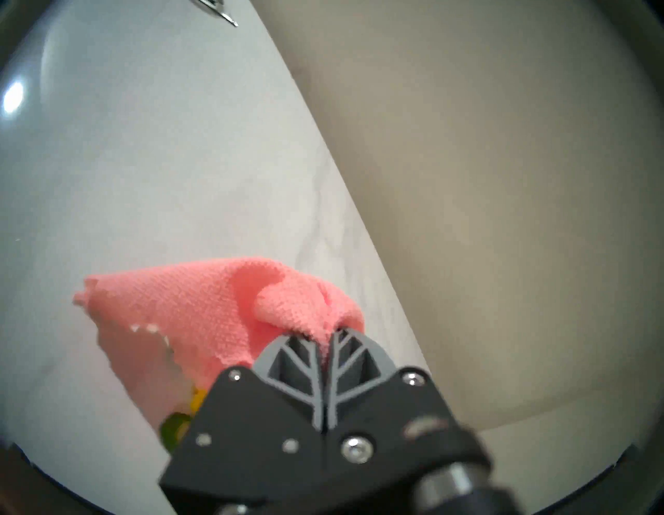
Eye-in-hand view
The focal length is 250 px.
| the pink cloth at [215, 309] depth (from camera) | 11.6 cm |
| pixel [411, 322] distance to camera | 95.6 cm |
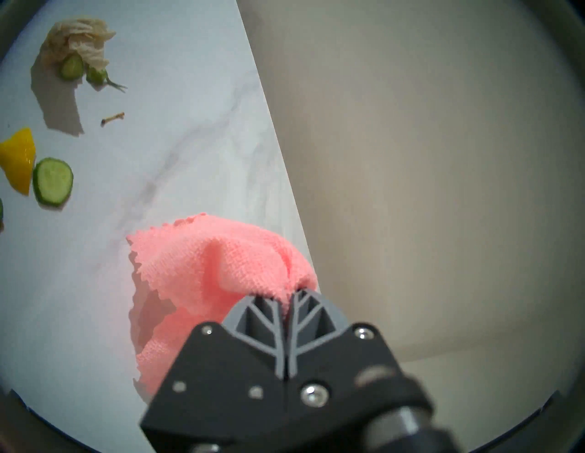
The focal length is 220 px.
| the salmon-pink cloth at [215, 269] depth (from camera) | 11.6 cm |
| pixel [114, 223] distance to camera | 15.5 cm |
